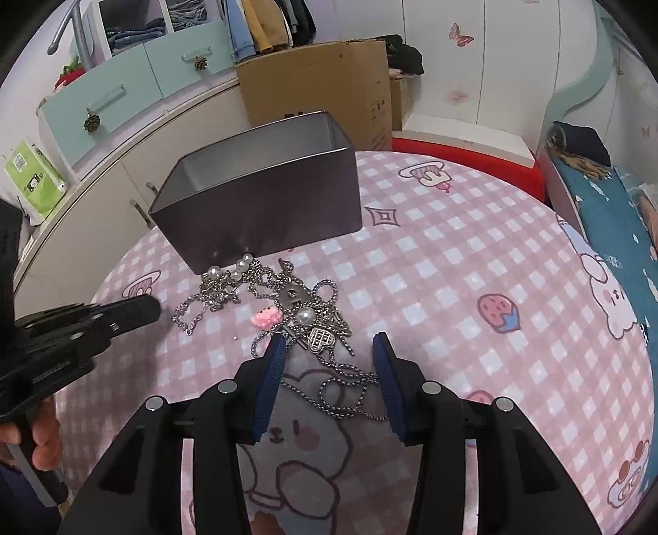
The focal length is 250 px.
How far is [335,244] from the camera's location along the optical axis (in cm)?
18.3

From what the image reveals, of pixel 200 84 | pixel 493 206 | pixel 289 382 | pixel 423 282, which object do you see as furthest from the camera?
pixel 200 84

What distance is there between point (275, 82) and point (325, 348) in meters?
0.831

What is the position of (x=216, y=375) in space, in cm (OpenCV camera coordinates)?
(-6.9, 6.1, 13.5)

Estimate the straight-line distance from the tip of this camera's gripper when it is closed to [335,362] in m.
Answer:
0.011

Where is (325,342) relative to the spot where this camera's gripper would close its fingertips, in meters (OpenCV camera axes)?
(-0.004, -0.001, 0.002)

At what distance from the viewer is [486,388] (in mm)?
107

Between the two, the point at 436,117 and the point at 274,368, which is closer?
the point at 274,368

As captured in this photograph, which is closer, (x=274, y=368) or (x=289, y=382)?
(x=274, y=368)

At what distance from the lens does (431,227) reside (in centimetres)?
17.9

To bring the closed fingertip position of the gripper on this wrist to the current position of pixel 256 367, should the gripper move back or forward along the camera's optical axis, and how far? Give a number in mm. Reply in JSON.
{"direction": "back", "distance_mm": 37}

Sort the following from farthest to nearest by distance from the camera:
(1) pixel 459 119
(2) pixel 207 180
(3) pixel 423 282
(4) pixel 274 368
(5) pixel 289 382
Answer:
(1) pixel 459 119
(2) pixel 207 180
(3) pixel 423 282
(5) pixel 289 382
(4) pixel 274 368

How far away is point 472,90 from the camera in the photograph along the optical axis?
0.875 meters

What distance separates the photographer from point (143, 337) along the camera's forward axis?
0.158 metres

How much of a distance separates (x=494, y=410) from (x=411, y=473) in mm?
60

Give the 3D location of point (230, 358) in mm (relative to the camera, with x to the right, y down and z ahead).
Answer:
(-61, 51, 141)

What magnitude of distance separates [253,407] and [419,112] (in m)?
1.496

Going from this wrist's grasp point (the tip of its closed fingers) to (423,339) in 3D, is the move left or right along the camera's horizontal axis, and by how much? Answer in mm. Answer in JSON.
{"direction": "right", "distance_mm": 50}

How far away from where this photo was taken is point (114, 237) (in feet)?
1.614

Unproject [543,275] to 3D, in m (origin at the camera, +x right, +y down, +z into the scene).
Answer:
(0.155, 0.000, 0.137)

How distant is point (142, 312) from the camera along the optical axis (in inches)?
5.19

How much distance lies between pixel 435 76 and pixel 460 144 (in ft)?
1.423

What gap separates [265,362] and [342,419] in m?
0.052

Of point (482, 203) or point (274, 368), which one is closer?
point (274, 368)

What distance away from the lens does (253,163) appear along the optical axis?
0.714 feet

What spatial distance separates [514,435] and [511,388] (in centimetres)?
6.9

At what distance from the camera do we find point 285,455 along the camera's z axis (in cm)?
10.4
